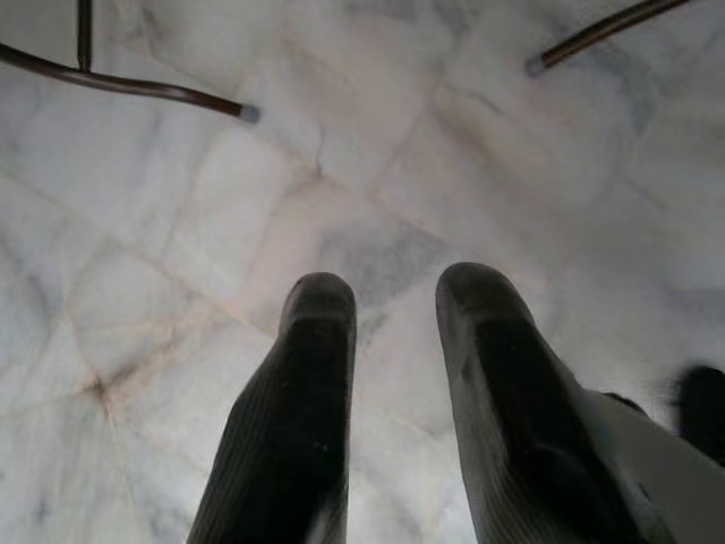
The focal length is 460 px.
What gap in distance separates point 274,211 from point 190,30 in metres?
0.36

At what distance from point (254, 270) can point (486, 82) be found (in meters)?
0.44

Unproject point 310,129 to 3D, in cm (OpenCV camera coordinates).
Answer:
(-8.3, -21.8, 72.0)

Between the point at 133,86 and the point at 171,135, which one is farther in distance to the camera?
the point at 171,135

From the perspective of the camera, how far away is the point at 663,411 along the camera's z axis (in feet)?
2.00

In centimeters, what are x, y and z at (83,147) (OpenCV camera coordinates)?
(-49.0, -21.8, 82.1)

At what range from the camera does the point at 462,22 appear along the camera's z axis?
2.246 feet

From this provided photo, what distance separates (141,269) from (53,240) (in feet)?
0.61

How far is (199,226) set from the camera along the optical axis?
745 mm

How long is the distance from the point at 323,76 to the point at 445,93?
18.9cm

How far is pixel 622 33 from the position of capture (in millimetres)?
645

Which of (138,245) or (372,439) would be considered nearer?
(372,439)

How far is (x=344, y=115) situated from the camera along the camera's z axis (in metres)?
0.71

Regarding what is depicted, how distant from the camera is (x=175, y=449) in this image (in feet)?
2.39

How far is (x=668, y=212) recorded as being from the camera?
62.0cm

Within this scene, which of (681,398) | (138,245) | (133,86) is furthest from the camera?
(138,245)

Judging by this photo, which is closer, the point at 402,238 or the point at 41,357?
the point at 402,238

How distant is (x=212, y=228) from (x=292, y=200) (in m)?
0.14

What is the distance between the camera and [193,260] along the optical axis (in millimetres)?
742

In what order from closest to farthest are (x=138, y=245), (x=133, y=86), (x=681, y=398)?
1. (x=681, y=398)
2. (x=133, y=86)
3. (x=138, y=245)

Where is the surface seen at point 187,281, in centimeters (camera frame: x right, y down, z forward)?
(-27.9, 1.3, 74.2)

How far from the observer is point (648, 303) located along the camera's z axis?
61.6 cm

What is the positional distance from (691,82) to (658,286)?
0.907ft
